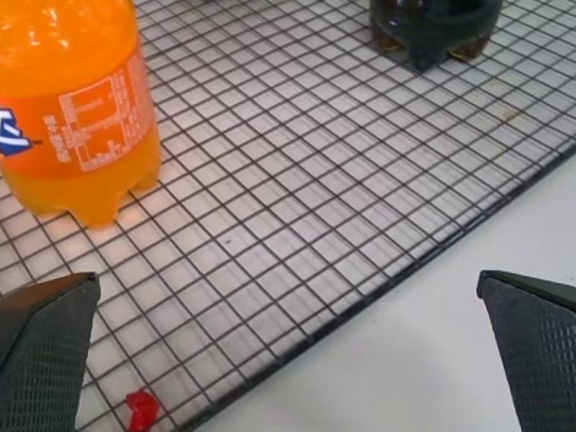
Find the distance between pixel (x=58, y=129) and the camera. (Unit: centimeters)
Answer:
17.8 centimeters
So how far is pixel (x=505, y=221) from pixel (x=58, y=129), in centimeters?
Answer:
16.5 centimeters
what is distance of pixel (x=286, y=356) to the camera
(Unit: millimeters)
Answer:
186 millimeters
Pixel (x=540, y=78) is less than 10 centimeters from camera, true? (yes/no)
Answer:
no
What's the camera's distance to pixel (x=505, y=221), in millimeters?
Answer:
224 millimeters
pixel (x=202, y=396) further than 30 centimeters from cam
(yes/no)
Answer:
no
